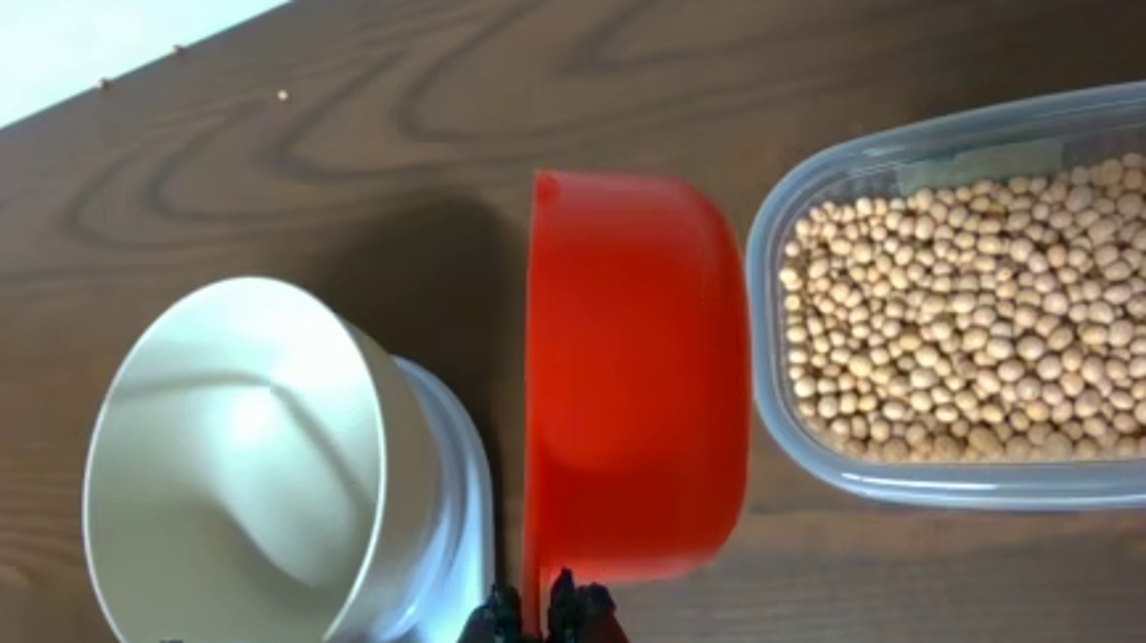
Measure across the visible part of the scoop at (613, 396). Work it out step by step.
Physical size ~ 2.6 cm
Edges: (528, 395), (748, 399)
Apparent size = sqrt((748 - 528)**2 + (399 - 395)**2) = 220 px
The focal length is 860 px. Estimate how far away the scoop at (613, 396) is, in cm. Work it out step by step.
Depth = focal length * physical size / apparent size = 860 * 2.6 / 220 = 10.2 cm
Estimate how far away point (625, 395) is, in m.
0.09
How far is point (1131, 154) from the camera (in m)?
0.26
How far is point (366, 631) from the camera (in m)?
0.34
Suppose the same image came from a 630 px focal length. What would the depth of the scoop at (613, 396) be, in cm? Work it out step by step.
Depth = focal length * physical size / apparent size = 630 * 2.6 / 220 = 7.4 cm
